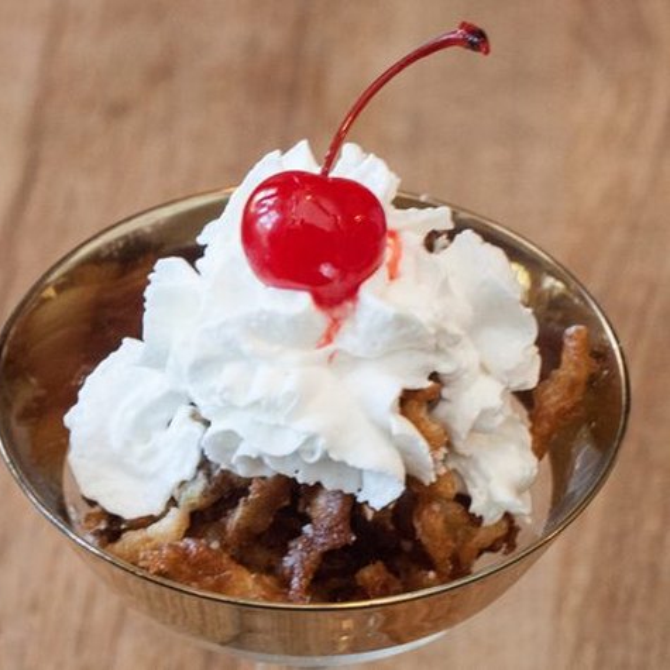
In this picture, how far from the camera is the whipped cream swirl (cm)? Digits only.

33.2

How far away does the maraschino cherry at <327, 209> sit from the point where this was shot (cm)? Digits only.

32.5

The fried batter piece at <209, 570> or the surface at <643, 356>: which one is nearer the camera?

fried batter piece at <209, 570>

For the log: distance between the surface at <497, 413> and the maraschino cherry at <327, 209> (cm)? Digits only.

4.6

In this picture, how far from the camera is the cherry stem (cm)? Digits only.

33.5

